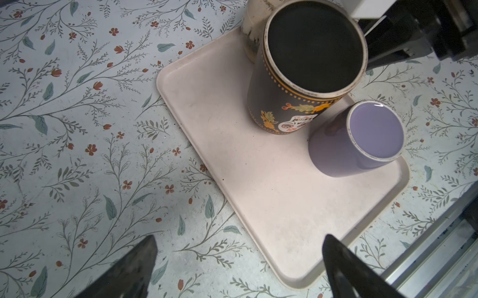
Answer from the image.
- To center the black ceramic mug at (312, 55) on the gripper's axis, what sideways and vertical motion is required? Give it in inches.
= right by 2.8; up by 3.6
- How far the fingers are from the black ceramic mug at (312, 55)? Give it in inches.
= 6.6
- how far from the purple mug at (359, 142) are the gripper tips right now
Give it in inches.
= 7.1
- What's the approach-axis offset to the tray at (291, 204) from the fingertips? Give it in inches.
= 5.1
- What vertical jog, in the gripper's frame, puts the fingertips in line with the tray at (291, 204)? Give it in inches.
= down by 3.9
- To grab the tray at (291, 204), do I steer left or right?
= right
